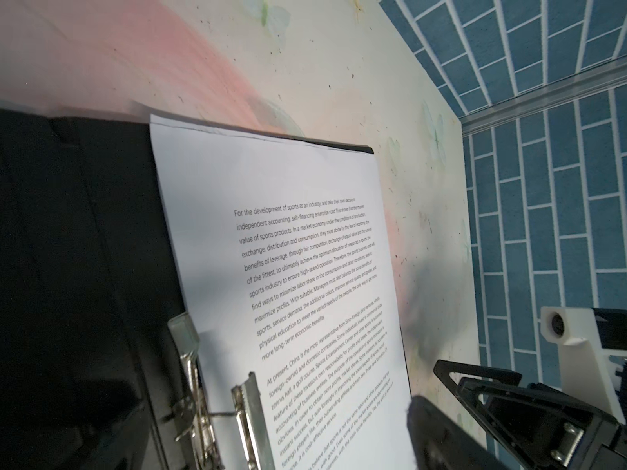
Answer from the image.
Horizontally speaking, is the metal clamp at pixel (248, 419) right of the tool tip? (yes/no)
No

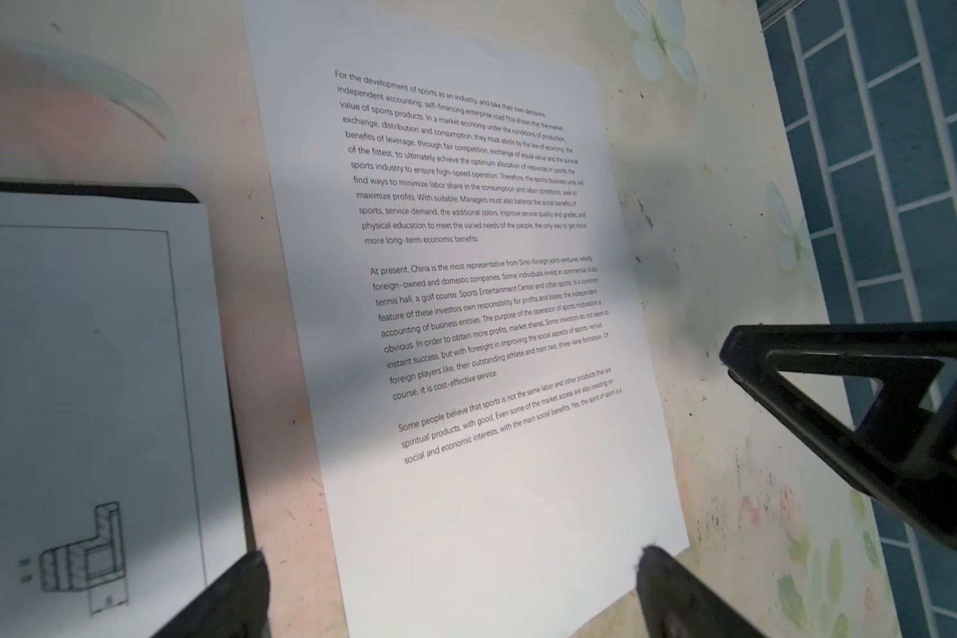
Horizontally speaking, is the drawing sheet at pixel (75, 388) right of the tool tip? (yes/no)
No

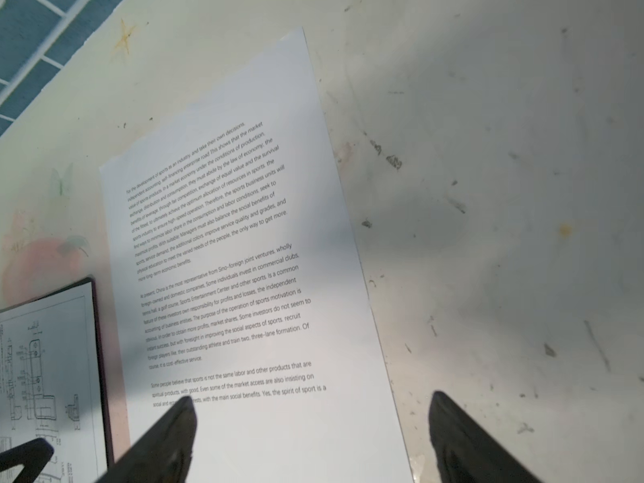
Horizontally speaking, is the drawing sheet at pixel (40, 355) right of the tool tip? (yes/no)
No

